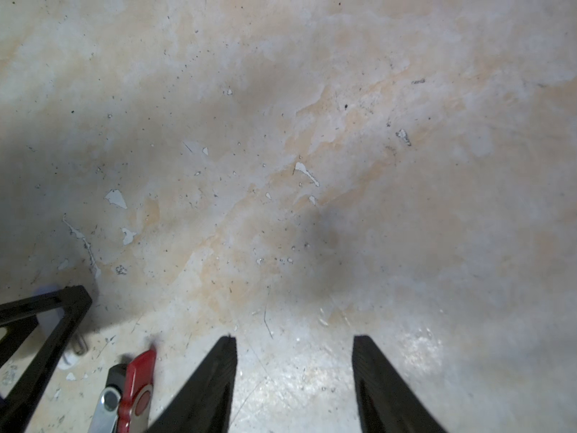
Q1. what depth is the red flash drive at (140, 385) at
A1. 15.3 cm

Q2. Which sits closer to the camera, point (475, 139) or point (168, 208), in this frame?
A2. point (475, 139)

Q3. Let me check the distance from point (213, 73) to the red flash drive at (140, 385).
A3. 20.3 cm

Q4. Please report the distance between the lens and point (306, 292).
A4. 15.2 cm

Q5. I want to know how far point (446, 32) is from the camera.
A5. 15.2 cm

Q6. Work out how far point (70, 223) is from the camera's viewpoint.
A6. 18.4 cm

